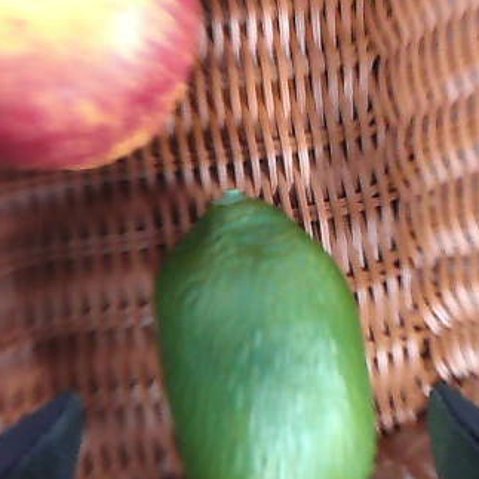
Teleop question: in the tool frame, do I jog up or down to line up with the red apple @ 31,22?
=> up
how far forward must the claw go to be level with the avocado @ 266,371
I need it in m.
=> 0.028 m
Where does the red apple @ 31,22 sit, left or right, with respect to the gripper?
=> left
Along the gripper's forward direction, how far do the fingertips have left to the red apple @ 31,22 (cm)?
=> 4.0 cm
